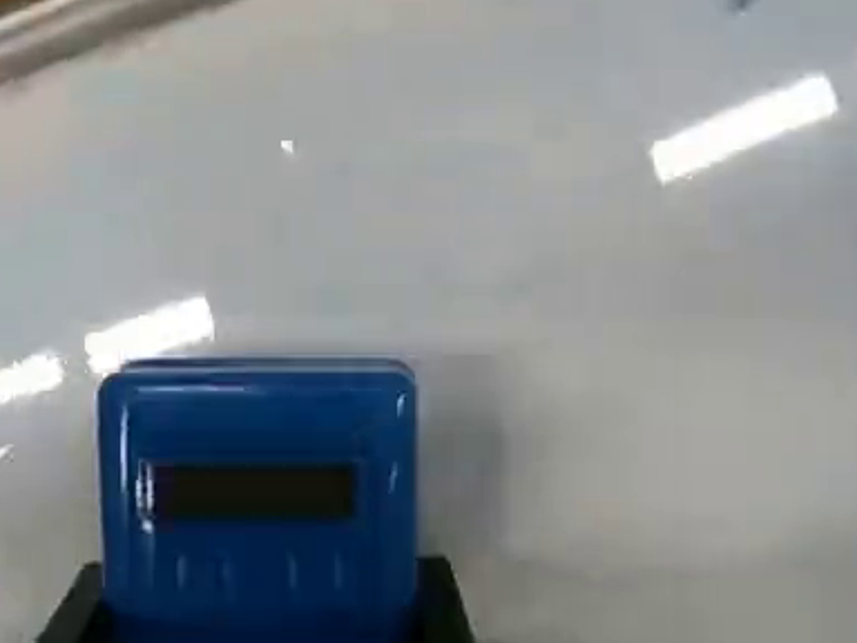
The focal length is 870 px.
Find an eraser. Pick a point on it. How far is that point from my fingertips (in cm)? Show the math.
Where the fingertips would meet: at (272, 590), depth ≈ 15.6 cm
Eraser: at (255, 485), depth ≈ 12.9 cm
Ahead = object depth − fingertip depth = 12.9 − 15.6 = -2.7 cm
Right of the fingertips ≈ -0.1 cm
Down from the fingertips ≈ -2.5 cm
Distance = √(ahead² + right² + down²) = √((-2.7)² + (-0.1)² + (-2.5)²) = 3.7 cm
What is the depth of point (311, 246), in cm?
17.0
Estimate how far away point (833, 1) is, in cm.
14.9
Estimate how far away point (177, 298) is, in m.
0.177
